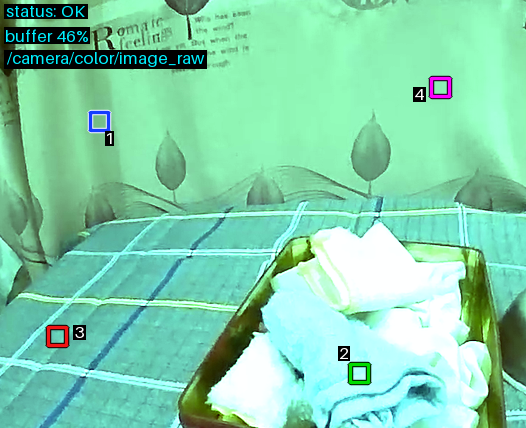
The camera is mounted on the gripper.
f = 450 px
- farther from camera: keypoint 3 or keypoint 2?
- keypoint 3
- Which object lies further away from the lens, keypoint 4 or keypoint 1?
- keypoint 1
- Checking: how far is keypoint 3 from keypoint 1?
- 37.7 centimetres
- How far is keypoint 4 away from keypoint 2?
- 44.8 centimetres
